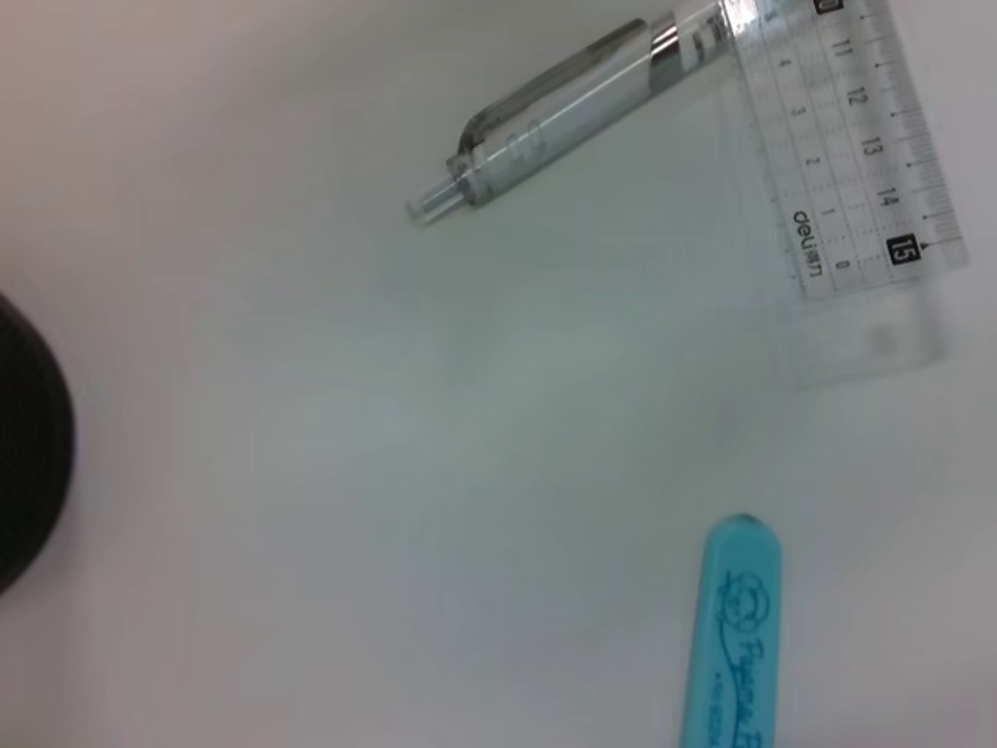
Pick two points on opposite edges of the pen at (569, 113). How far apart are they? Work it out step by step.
Actual size ~ 1.6 cm
Endpoints: (544, 73), (584, 138)
Size in the image = sqrt((584 - 544)**2 + (138 - 73)**2) = 76 px
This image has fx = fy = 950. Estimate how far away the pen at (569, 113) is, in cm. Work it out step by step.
Depth = focal length * actual size / size in the image = 950 * 1.6 / 76 = 20.0 cm
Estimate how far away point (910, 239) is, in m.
0.188
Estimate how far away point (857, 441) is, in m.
0.193
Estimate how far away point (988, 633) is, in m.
0.189
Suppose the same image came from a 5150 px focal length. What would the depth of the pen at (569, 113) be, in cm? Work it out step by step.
Depth = focal length * actual size / size in the image = 5150 * 1.6 / 76 = 108.4 cm
